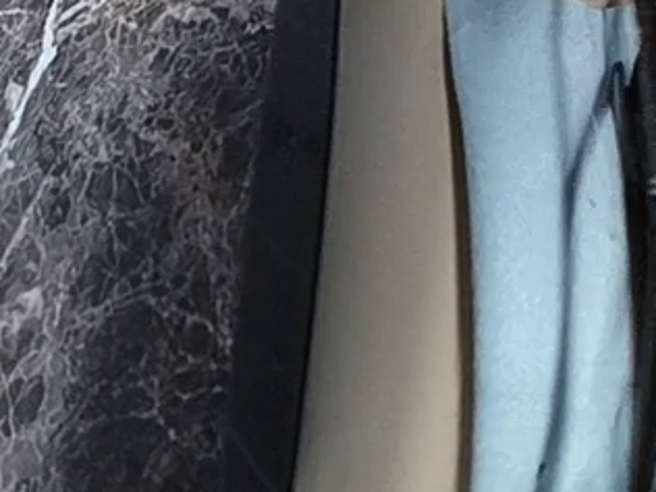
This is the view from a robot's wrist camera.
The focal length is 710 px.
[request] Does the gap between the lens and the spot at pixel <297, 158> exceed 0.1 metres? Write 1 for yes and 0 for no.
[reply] 0
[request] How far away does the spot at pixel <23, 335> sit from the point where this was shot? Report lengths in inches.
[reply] 7.2 inches
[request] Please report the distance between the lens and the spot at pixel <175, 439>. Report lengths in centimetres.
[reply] 16.0 centimetres
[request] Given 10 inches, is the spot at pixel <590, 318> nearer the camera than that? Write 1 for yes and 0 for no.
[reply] 1
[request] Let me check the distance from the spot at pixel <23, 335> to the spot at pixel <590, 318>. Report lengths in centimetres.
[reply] 14.6 centimetres
